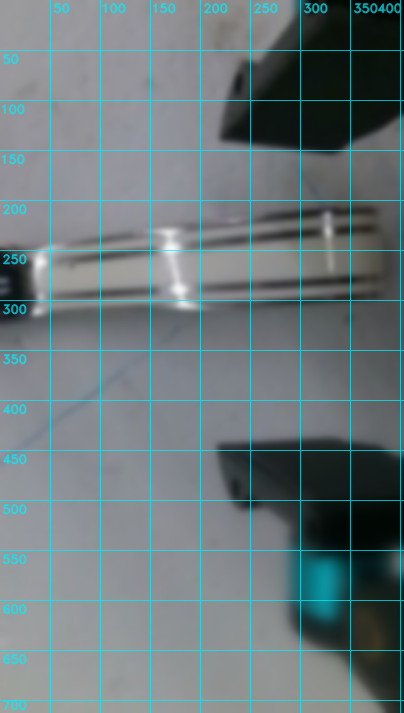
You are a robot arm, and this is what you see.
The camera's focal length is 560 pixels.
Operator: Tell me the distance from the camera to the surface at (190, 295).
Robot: 10.8 cm
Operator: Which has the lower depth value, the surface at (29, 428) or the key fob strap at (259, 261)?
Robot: the key fob strap at (259, 261)
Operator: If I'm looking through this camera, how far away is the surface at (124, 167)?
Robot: 12.1 cm
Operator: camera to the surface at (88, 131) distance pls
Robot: 12.1 cm
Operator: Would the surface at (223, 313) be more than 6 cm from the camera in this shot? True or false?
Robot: true
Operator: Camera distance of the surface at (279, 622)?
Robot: 13.2 cm
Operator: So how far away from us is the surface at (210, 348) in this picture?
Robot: 12.5 cm
